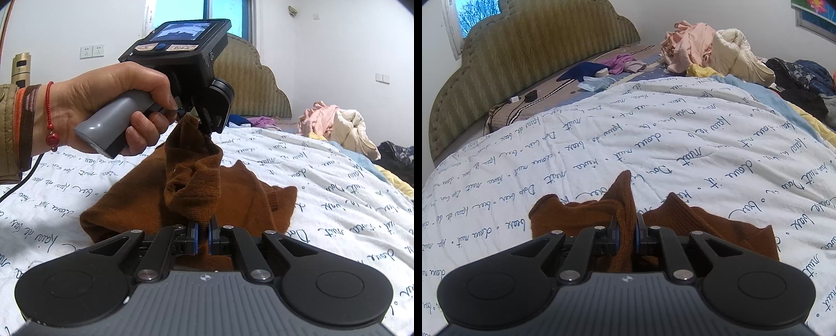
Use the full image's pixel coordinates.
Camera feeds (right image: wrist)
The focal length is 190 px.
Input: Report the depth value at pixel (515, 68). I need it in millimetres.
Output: 896 mm.
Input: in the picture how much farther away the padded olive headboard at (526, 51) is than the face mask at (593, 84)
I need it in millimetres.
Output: 136 mm.
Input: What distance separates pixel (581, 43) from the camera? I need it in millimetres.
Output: 1234 mm.
